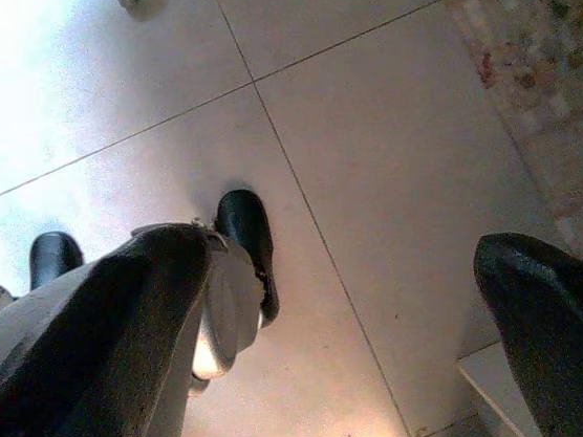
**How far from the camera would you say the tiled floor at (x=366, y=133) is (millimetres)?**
612

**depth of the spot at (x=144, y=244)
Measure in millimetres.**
81

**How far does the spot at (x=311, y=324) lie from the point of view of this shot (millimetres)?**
635

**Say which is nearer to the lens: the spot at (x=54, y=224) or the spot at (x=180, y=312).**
spot at (x=180, y=312)

